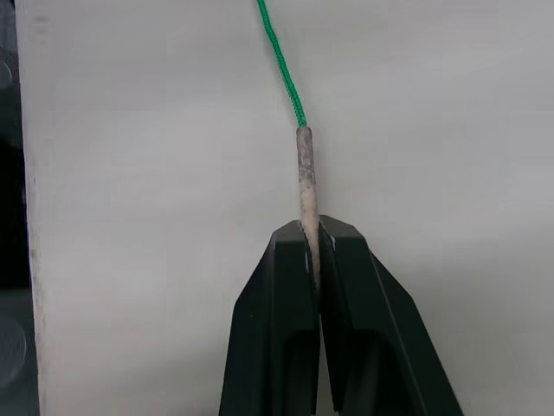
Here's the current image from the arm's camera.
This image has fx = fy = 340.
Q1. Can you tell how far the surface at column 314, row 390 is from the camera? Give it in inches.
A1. 2.6 in.

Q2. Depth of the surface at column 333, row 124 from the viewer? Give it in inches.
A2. 4.2 in.

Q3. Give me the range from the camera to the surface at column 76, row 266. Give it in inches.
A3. 3.9 in.

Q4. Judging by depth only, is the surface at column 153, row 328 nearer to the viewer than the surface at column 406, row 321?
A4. No.

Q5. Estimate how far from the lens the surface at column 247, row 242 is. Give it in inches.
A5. 3.9 in.

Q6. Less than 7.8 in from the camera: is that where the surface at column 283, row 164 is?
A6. Yes.

